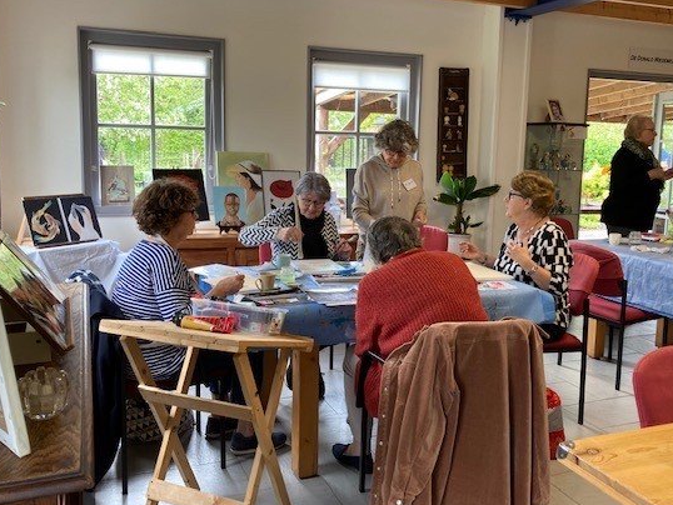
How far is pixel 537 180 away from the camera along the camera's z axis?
3060 millimetres

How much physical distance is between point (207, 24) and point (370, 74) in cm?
150

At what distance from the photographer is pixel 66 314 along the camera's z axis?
1.76 metres

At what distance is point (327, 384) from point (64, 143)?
9.24ft

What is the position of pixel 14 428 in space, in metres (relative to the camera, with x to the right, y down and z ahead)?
(-0.47, 0.25, 0.93)

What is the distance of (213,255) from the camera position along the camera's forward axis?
489 centimetres

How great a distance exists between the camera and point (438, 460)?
1.93 meters

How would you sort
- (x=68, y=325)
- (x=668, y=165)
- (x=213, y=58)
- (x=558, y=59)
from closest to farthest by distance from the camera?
(x=68, y=325) < (x=213, y=58) < (x=558, y=59) < (x=668, y=165)

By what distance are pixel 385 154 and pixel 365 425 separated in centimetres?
192

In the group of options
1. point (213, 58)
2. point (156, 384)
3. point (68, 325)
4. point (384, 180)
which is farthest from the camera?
point (213, 58)

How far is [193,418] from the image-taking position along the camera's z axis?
3.13m

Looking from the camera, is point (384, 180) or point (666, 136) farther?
point (666, 136)

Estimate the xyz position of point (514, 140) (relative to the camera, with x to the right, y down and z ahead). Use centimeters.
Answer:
(169, -106, 593)

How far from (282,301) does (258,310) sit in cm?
51

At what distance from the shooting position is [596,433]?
3087mm

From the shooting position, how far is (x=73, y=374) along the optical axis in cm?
130

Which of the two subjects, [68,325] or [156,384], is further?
[156,384]

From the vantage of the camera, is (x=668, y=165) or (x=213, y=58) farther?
(x=668, y=165)

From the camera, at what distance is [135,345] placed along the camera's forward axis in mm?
2162

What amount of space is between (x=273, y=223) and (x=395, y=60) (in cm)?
280

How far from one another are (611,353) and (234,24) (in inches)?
149

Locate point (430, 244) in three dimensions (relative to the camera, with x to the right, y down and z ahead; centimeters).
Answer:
(59, -5, 391)

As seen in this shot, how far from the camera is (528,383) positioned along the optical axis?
1897 millimetres
